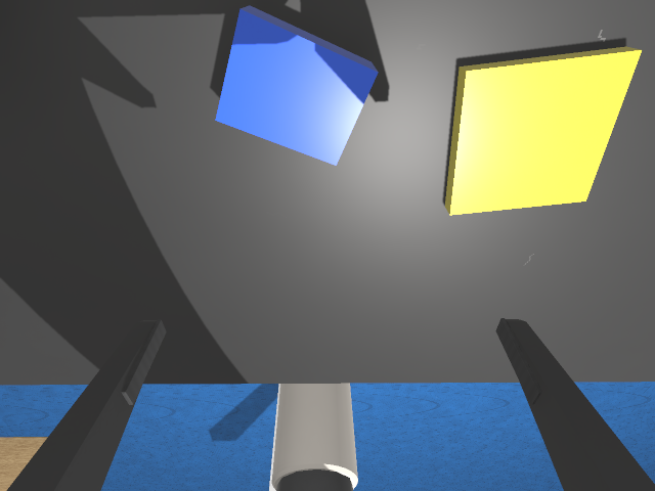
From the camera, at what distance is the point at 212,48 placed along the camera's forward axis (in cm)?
14.9

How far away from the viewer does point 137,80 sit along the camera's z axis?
0.156m

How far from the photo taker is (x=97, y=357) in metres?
0.269

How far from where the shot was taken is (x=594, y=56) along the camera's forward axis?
146 millimetres

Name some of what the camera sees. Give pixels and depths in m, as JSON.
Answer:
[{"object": "tile", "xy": [534, 128], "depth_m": 0.164}, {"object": "block", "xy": [293, 86], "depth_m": 0.139}]

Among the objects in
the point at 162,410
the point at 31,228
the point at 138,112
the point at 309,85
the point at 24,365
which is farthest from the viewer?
the point at 162,410

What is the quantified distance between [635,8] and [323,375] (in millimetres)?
279

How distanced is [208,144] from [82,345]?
19.1cm

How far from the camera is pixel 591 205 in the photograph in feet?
0.655

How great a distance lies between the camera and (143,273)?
0.221 metres

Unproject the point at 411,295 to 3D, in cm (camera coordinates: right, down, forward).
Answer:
(5.6, 3.3, 23.8)

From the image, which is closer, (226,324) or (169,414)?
(226,324)

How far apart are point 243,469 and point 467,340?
266.3 centimetres

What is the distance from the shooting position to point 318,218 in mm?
200

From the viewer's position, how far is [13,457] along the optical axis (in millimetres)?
1988

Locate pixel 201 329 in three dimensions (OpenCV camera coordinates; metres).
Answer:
(-0.089, 0.060, 0.253)

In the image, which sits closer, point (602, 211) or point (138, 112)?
point (138, 112)

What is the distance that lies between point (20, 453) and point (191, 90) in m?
2.773
